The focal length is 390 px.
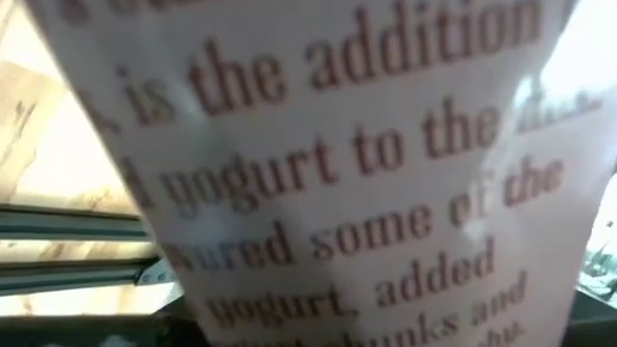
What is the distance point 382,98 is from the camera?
0.04 metres

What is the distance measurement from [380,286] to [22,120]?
335mm

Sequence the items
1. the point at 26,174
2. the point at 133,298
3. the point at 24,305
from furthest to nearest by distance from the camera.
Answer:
the point at 133,298
the point at 24,305
the point at 26,174

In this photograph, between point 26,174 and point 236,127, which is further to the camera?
point 26,174

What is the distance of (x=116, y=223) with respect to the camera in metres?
0.39

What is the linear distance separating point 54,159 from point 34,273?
104mm

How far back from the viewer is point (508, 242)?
0.05m

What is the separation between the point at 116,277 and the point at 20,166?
0.517 ft

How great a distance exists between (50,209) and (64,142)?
0.06 m

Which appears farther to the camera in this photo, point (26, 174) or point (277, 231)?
point (26, 174)

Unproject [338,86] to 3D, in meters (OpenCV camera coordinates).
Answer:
(0.003, -0.009, 0.038)

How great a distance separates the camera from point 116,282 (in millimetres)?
419

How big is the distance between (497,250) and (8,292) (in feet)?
1.34

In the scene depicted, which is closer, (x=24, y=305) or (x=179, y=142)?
(x=179, y=142)

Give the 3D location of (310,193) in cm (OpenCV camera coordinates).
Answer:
(0.0, 0.2, 4.3)

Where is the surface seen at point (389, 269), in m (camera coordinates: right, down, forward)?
(0.010, 0.012, 0.046)

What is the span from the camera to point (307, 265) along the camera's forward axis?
0.05m

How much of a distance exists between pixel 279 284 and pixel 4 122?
0.33 meters

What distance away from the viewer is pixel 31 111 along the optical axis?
296 millimetres

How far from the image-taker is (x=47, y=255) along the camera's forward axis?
0.35 meters

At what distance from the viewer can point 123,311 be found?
0.46 metres

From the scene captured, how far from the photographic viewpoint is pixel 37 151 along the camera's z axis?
0.31 meters

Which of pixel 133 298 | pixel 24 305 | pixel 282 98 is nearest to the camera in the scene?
pixel 282 98
